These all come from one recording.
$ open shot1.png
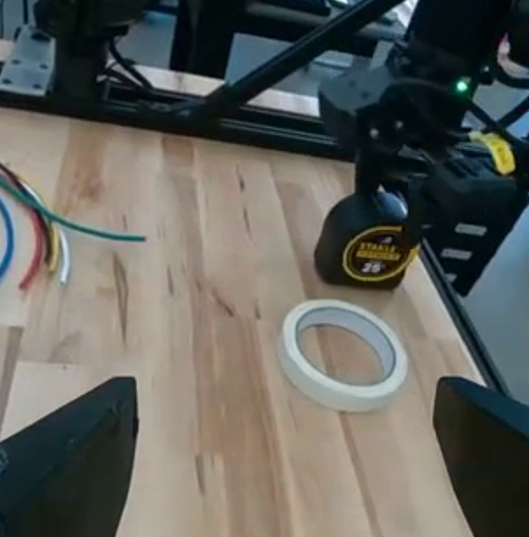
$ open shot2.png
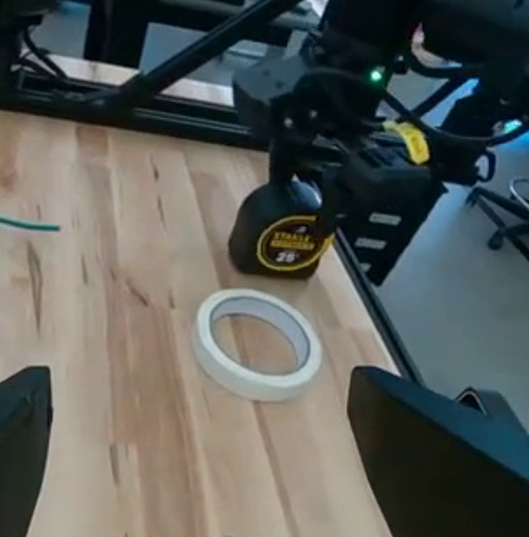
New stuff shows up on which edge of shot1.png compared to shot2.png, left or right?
left
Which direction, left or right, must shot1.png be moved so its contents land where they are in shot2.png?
left
